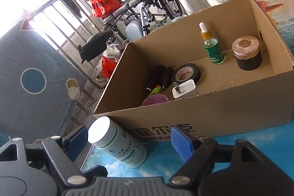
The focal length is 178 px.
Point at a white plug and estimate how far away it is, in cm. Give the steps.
Position in the image: (184, 88)
Edge pixels: (172, 94), (194, 83)
Apparent size = sqrt((194 - 172)**2 + (94 - 83)**2) = 25 px
Real size ~ 4.5 cm
Distance from the camera = focal length * real size / apparent size = 178 * 4.5 / 25 = 32.0 cm
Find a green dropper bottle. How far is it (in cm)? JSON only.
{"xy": [211, 44], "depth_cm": 33.1}
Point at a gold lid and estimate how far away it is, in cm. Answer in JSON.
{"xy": [247, 54], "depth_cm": 26.5}
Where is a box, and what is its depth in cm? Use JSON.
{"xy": [221, 113], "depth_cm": 20.6}
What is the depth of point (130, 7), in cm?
132.9
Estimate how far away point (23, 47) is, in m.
1.243
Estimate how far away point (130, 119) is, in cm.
28.3
